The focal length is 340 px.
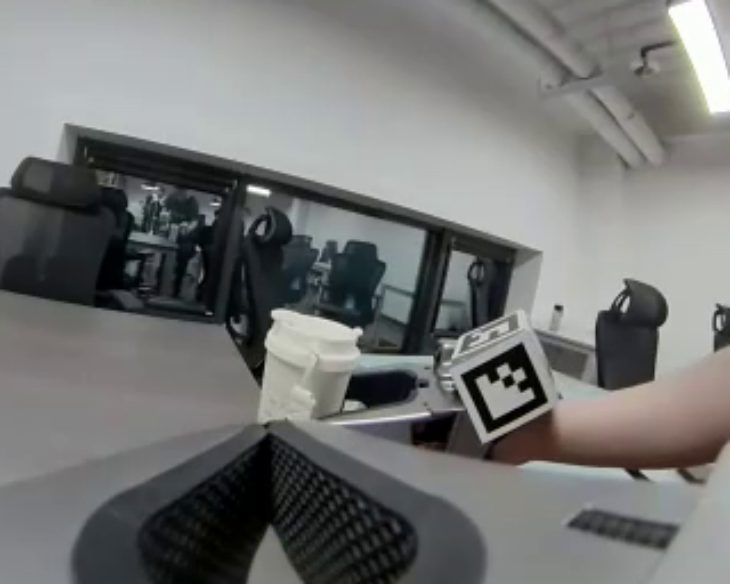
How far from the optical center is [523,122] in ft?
8.682

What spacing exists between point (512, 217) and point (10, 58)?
3.321 m

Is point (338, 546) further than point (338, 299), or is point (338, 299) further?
point (338, 299)

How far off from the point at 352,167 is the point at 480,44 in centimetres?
158.6

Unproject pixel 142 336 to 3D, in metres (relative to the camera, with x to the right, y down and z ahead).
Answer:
(-0.460, 0.107, 0.625)

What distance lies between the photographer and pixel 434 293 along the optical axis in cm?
274.5

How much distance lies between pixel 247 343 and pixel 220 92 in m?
1.202

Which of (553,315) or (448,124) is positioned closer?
(448,124)

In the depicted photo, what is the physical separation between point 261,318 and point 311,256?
0.991 meters

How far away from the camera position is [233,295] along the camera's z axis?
6.184 feet

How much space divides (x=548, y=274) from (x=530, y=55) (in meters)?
1.871

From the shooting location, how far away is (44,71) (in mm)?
889

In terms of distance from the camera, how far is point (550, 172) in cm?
293.6

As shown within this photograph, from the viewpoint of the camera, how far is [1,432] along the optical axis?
0.222 m

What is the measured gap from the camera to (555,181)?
299.5cm

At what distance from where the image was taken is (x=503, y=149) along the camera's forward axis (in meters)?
2.529

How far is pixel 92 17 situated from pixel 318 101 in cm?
124.5

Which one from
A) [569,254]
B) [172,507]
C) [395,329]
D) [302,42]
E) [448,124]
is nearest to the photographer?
[172,507]

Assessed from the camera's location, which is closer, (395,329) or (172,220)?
(172,220)

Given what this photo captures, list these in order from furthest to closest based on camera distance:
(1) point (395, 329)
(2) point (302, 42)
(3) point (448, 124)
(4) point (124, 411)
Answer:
1. (1) point (395, 329)
2. (3) point (448, 124)
3. (2) point (302, 42)
4. (4) point (124, 411)

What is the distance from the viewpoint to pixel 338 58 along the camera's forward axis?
1.691 metres

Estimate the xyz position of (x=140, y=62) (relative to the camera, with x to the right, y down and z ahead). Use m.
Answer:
(-0.979, -1.070, 1.137)

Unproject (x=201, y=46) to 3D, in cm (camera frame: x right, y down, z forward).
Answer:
(-72.6, -120.0, 128.1)
